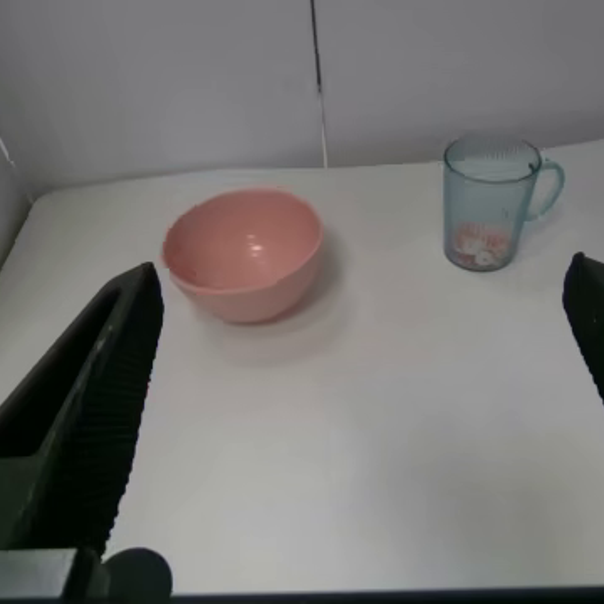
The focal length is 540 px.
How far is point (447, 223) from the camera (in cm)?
52.4
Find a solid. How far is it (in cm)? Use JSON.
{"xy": [482, 247], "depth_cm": 51.0}
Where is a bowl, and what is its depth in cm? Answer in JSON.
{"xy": [245, 252], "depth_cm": 56.2}
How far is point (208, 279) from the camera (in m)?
0.54
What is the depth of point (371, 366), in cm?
46.4
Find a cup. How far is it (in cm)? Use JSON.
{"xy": [490, 200], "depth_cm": 46.9}
